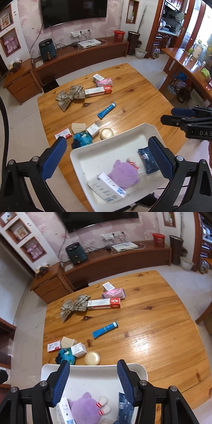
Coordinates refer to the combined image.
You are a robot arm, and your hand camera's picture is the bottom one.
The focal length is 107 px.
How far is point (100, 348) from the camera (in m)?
0.373
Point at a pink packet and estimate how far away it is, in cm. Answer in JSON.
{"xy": [114, 293], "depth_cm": 40.7}
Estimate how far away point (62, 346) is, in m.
0.407
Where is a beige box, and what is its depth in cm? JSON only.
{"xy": [69, 342], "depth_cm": 40.0}
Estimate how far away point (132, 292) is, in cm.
42.0
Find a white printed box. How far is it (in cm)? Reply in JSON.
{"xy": [64, 411], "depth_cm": 25.3}
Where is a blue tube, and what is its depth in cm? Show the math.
Location: (104, 330)
Endpoints: (92, 336), (117, 323)
Apparent size = √((117 − 92)² + (336 − 323)²) = 28 px
True size ≈ 10.2 cm
Depth = focal length × true size ÷ apparent size = 107 × 10.2 ÷ 28 = 39.0 cm
